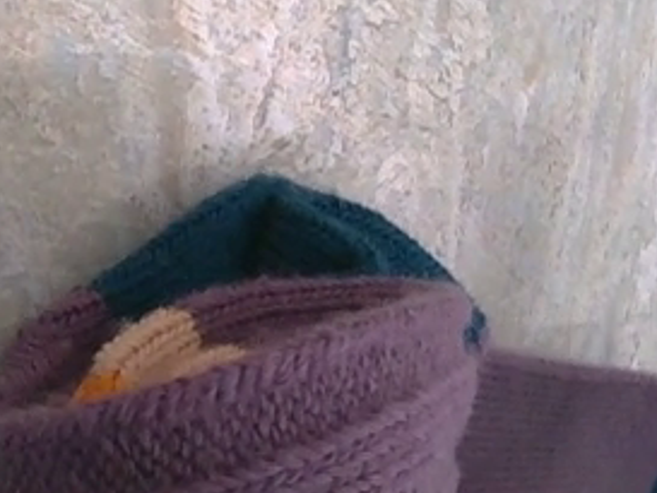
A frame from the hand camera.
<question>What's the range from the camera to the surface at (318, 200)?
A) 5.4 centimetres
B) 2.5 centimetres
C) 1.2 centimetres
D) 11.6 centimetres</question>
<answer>D</answer>
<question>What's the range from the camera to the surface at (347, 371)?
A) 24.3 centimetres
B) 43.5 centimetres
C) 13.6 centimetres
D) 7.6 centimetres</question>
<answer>D</answer>
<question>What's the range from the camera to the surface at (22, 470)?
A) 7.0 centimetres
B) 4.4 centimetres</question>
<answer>A</answer>
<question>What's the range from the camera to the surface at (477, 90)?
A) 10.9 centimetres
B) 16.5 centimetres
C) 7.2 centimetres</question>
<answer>B</answer>
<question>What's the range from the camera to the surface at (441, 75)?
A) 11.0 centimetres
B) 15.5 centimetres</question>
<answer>B</answer>
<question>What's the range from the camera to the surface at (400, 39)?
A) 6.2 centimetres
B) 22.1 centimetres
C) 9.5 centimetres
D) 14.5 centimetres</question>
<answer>D</answer>
